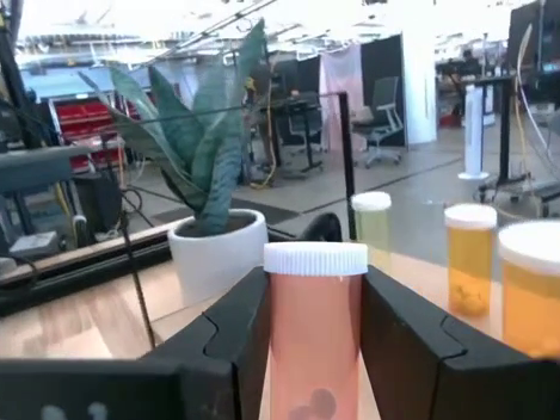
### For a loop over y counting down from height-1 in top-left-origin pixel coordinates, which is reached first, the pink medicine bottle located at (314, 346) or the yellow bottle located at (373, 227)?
the pink medicine bottle

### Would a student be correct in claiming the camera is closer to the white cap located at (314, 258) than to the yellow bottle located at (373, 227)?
yes

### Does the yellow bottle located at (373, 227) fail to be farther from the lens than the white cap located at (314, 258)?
no

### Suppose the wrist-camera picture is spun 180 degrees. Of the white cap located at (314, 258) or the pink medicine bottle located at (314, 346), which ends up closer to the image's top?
the pink medicine bottle

